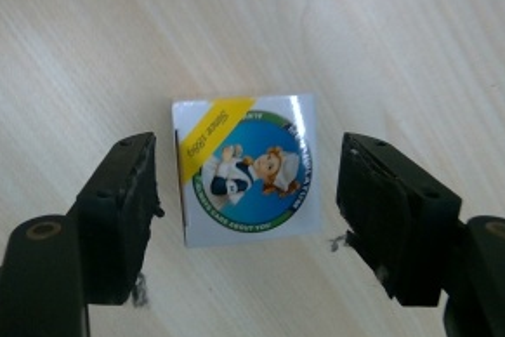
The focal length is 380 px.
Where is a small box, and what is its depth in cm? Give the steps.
Position in the image: (247, 139)
Edges: (242, 98), (253, 240)
Size in pixels = √((253 − 242)² + (240 − 98)²) = 142 px
Physical size ≈ 4.5 cm
Depth = focal length × physical size / size in pixels = 380 × 4.5 / 142 = 12.0 cm
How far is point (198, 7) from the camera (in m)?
0.17
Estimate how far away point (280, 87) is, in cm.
17.8
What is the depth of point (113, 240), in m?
0.07
